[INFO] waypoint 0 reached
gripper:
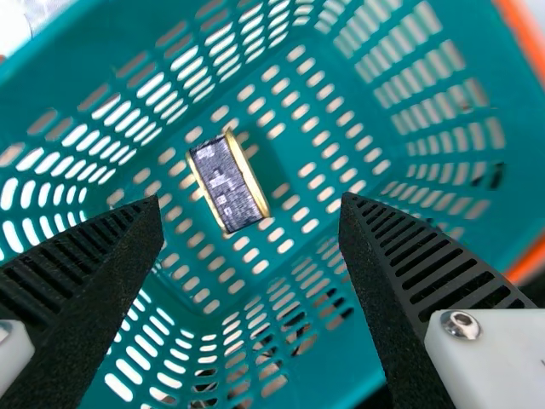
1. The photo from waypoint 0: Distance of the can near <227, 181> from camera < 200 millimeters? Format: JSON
{"value": false}
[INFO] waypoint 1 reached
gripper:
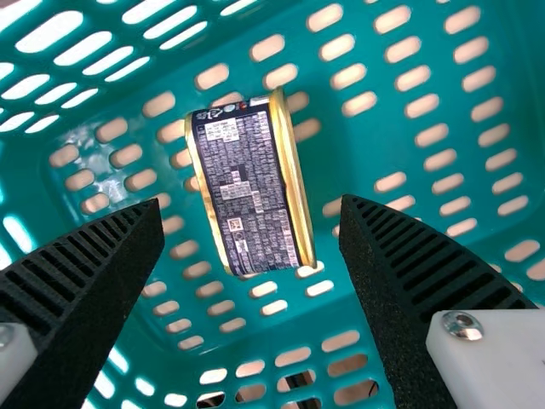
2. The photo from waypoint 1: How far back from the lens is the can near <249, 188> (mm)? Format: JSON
{"value_mm": 166}
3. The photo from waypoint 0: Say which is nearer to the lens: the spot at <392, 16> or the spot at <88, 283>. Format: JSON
{"value": "spot at <88, 283>"}
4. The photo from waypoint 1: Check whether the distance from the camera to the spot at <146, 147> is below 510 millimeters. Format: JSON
{"value": true}
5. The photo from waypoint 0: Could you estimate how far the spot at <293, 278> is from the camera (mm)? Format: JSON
{"value_mm": 350}
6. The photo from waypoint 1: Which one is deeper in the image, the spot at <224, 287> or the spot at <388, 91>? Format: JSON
{"value": "spot at <224, 287>"}
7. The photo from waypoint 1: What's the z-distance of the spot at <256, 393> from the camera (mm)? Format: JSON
{"value_mm": 221}
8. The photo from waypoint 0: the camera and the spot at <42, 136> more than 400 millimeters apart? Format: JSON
{"value": false}
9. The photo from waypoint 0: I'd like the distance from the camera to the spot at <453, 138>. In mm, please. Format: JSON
{"value_mm": 301}
